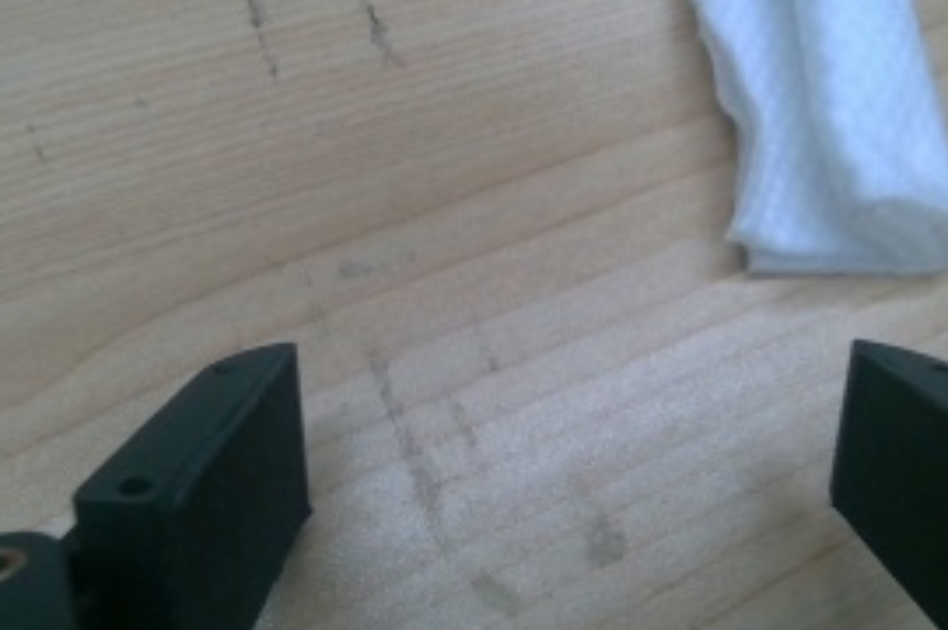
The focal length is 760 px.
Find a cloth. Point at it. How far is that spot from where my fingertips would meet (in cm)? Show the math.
Where the fingertips would meet: at (558, 397), depth ~ 11.4 cm
Cloth: at (851, 194), depth ~ 12.0 cm
Ahead = object depth - fingertip depth = 12.0 - 11.4 = 0.6 cm
Right of the fingertips ~ 4.7 cm
Down from the fingertips ~ -3.2 cm
Total distance = sqrt(ahead**2 + right**2 + down**2) = sqrt(0.6**2 + 4.7**2 + (-3.2)**2) = 5.7 cm
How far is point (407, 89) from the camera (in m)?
0.140
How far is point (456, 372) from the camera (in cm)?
11.9
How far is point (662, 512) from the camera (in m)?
0.112
